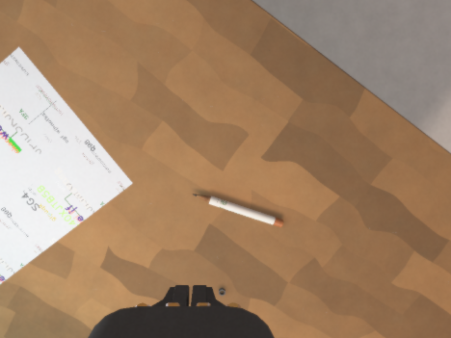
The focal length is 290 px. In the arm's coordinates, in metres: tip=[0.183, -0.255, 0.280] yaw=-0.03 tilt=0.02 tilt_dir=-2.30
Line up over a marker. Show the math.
Marker: at (241, 210)
Going straight down, the gripper lands at: (205, 192)
Error right in the image ≈ 0.049 m
Error up in the image ≈ -0.022 m
Image right, in the arm's axes = (cos(yaw), sin(yaw)) = (cos(-0.03), sin(-0.03)) = (1.000, -0.030)
Image up, in the arm's axes = (-sin(yaw), cos(yaw)) = (0.030, 1.000)
Move = error right * image right + error up * image up = 0.049 * (1.000, -0.030) + (-0.022) * (0.030, 1.000) = (0.048, -0.023) m
Goal = tip + move = (0.183, -0.255) + (0.048, -0.023) = (0.231, -0.278) m
Distance to move = sqrt(0.048^2 + (-0.023)^2) = 0.053 m
Already lined up (within 0.02 m)? 0.053 >= 0.02, so no
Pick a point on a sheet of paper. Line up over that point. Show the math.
Sheet of paper: at (19, 174)
Going straight down, the gripper lands at: (205, 192)
Error right in the image ≈ -0.246 m
Error up in the image ≈ 0.021 m
Image right, in the arm's axes = (cos(yaw), sin(yaw)) = (cos(-0.03), sin(-0.03)) = (1.000, -0.030)
Image up, in the arm's axes = (-sin(yaw), cos(yaw)) = (0.030, 1.000)
Move = error right * image right + error up * image up = -0.246 * (1.000, -0.030) + 0.021 * (0.030, 1.000) = (-0.245, 0.028) m
Goal = tip + move = (0.183, -0.255) + (-0.245, 0.028) = (-0.062, -0.227) m
Distance to move = sqrt((-0.245)^2 + 0.028^2) = 0.247 m
Already lined up (within 0.02 m)? 0.247 >= 0.02, so no
